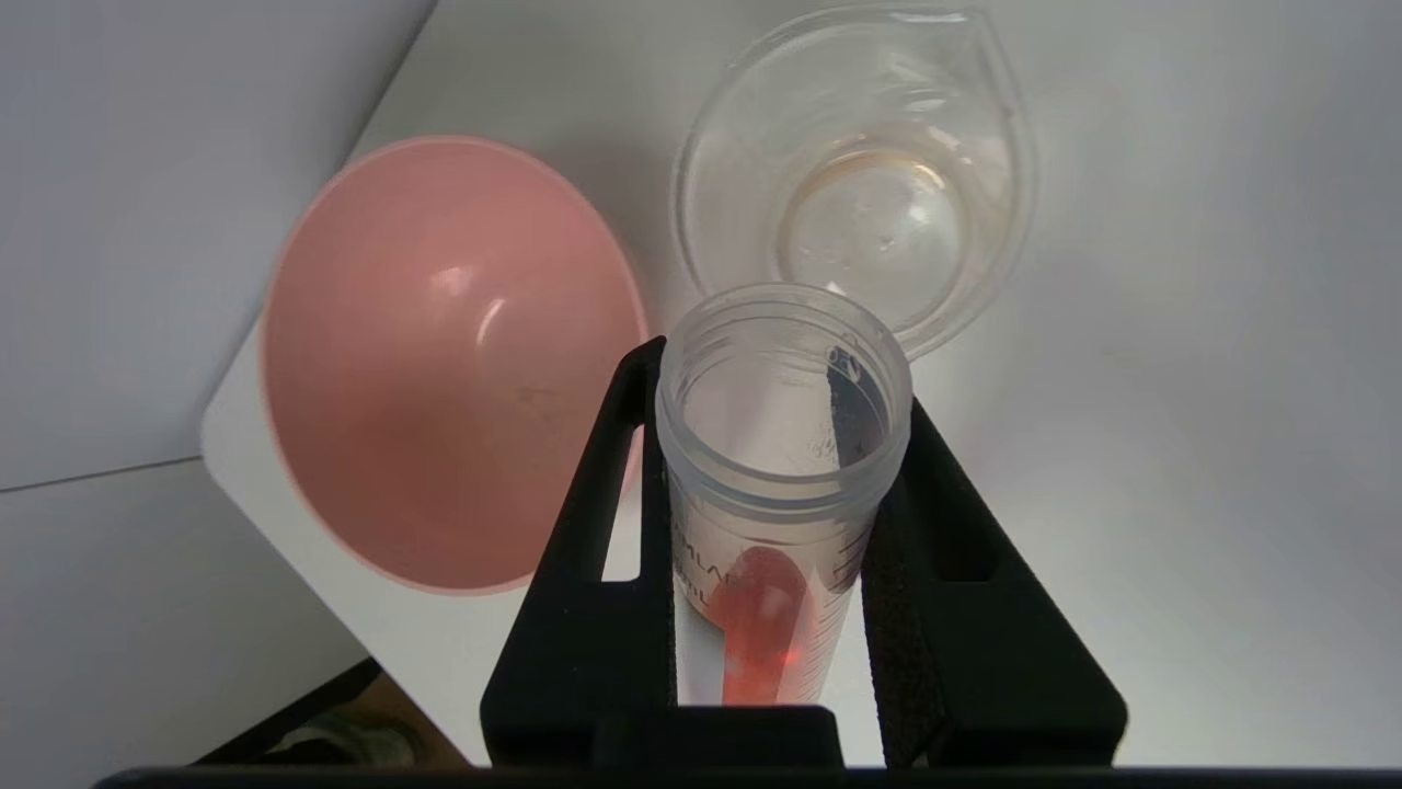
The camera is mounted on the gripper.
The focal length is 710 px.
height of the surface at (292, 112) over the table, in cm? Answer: It's 3.7 cm up.
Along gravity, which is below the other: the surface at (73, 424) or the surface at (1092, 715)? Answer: It's the surface at (73, 424).
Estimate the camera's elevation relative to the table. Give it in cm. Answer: The camera is at 27.0 cm.
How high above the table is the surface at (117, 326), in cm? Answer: It's 6.3 cm up.
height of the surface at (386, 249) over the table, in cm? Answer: Its height is 4.5 cm.
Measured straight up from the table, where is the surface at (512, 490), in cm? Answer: It's 1.9 cm up.
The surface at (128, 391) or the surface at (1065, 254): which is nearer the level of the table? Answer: The surface at (1065, 254) is lower.
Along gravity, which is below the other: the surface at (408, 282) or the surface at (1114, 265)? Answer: The surface at (1114, 265) is lower.
